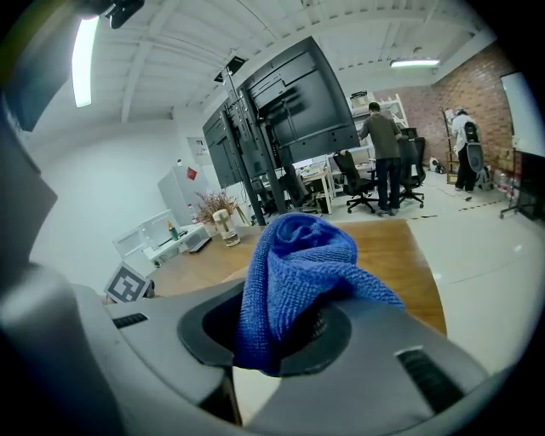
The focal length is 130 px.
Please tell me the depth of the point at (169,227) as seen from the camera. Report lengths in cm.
Close to 87.9 cm.
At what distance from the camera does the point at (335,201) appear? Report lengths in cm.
About 259.7 cm from the camera.
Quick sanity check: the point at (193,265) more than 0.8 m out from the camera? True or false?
False.
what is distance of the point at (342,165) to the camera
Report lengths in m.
The depth is 1.735 m.
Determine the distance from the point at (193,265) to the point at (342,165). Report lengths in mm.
roughly 2138 mm
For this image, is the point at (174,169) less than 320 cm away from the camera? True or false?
True.
